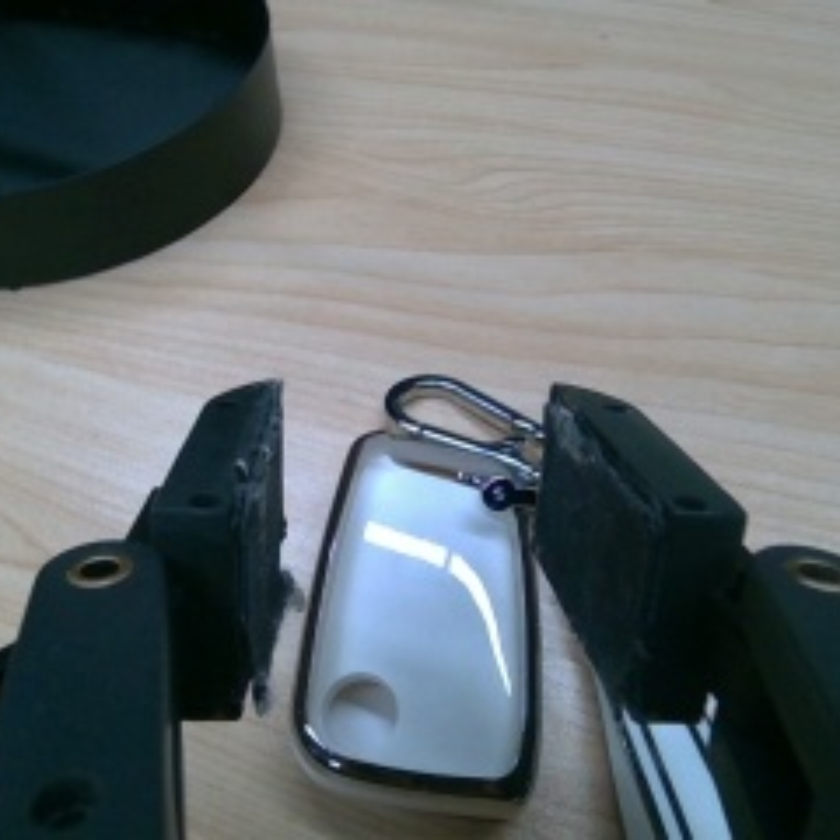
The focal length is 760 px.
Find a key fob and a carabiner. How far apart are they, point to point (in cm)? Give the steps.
Key fob: pixel (418, 673), depth ≈ 12.9 cm
Carabiner: pixel (516, 449), depth ≈ 16.1 cm
Offset in the image plane ≈ 4.4 cm
Depth offset = 16.1 − 12.9 = 3.2 cm
Total distance = √(offset in the image plane² + depth offset²) = √(4.4² + 3.2²) = 5.4 cm
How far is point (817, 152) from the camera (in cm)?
23.1
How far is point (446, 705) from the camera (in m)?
0.125
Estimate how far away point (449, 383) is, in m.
0.177
